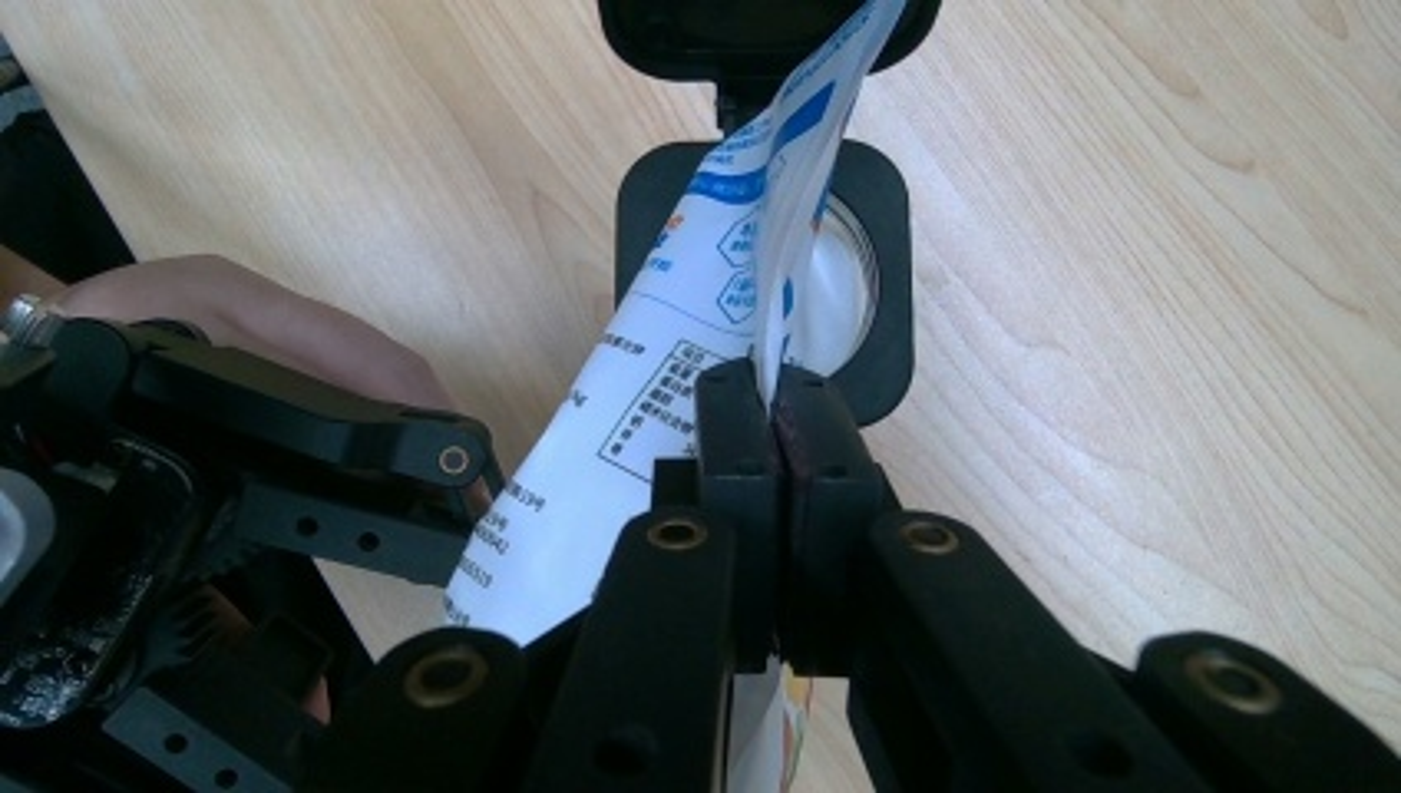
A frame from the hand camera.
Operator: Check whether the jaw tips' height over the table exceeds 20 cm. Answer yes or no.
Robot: No.
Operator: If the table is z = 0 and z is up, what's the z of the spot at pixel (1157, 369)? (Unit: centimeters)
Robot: 0.0
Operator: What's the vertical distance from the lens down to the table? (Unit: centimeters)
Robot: 25.6
